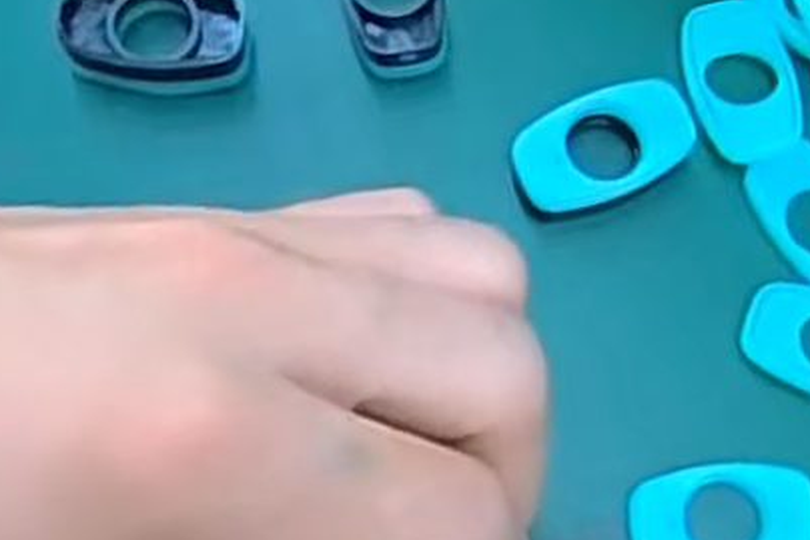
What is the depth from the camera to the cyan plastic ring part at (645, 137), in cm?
25.2
